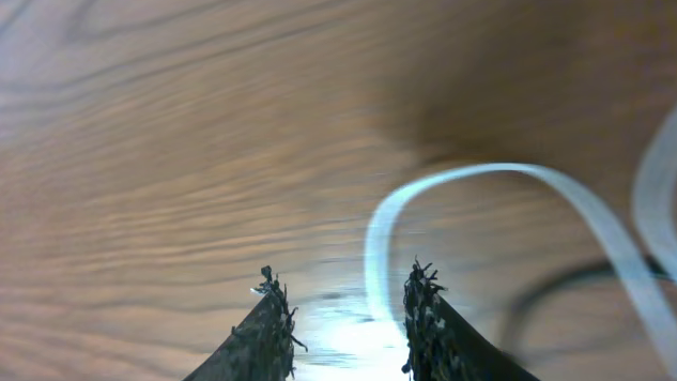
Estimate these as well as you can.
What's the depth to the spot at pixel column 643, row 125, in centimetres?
13.6 centimetres
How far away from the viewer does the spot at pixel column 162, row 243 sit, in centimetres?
22.2 centimetres
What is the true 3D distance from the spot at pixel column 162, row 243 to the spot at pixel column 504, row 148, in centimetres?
20.6 centimetres
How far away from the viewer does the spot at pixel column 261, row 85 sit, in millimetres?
193 millimetres
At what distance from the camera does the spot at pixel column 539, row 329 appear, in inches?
6.0 inches
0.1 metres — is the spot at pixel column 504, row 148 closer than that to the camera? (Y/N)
N
